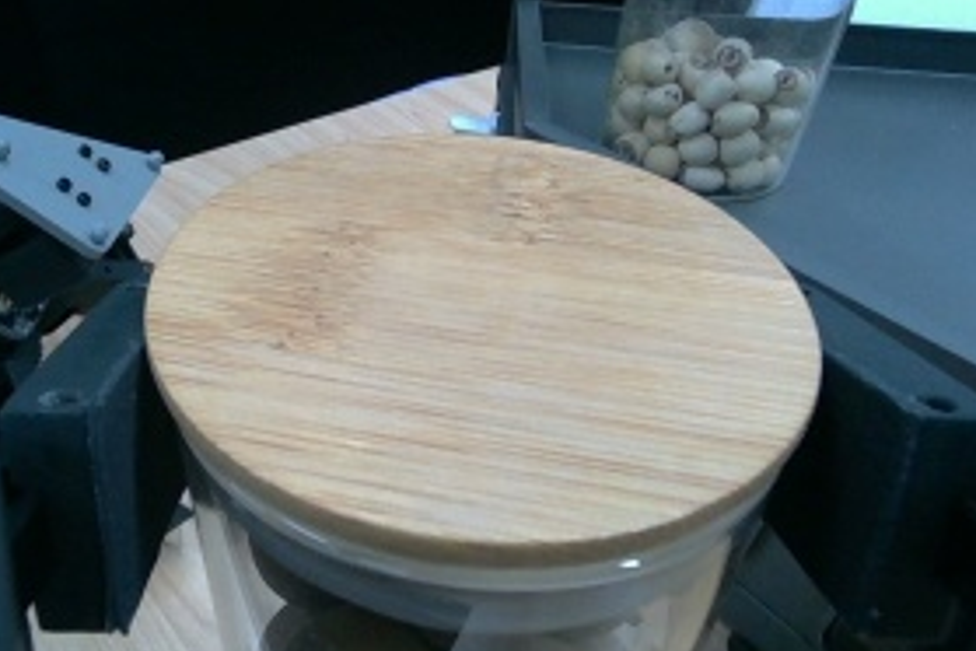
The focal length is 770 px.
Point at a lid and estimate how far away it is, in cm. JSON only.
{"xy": [484, 344], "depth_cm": 7.0}
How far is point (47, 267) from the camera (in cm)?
20.2
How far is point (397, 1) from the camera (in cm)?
126.6
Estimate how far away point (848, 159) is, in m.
0.234
